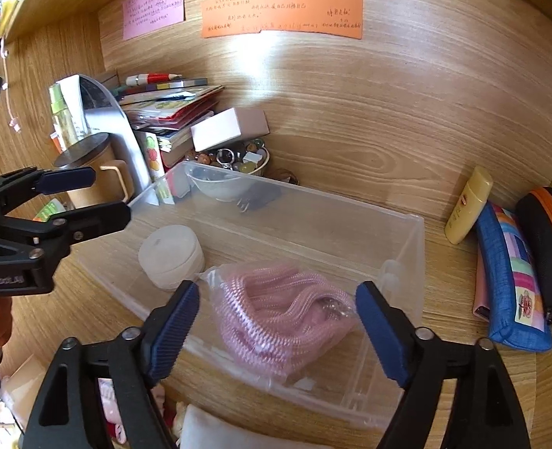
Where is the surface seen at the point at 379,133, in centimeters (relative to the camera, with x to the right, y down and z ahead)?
(12.5, -11.0, 25.8)

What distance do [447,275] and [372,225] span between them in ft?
0.426

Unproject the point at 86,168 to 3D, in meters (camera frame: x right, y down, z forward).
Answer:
(-0.164, -0.048, 0.156)

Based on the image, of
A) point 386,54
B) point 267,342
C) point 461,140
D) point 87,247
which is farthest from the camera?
point 87,247

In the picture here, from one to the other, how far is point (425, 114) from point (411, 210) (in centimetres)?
13.7

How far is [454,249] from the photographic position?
0.810 feet

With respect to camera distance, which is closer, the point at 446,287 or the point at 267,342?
the point at 267,342

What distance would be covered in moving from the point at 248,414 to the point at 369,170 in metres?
0.300

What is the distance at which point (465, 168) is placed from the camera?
0.230 meters

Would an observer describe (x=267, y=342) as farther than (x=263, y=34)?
No

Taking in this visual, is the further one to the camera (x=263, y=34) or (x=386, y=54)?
(x=263, y=34)

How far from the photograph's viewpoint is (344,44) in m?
0.203

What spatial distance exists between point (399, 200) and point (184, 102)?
11.94 inches

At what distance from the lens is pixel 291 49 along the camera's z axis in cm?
22.8

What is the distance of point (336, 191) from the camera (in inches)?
12.98

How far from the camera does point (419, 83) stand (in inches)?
7.75

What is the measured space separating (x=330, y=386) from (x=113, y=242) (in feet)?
0.972

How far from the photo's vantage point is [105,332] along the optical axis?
17.6 cm

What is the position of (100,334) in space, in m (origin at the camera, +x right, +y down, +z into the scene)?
(-0.175, 0.110, 0.174)

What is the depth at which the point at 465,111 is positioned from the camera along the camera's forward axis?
0.615 feet

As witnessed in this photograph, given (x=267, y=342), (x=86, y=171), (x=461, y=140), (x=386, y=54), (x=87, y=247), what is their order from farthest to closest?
1. (x=87, y=247)
2. (x=461, y=140)
3. (x=386, y=54)
4. (x=86, y=171)
5. (x=267, y=342)

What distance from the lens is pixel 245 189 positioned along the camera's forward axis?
0.793 feet

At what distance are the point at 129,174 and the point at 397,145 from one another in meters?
0.336
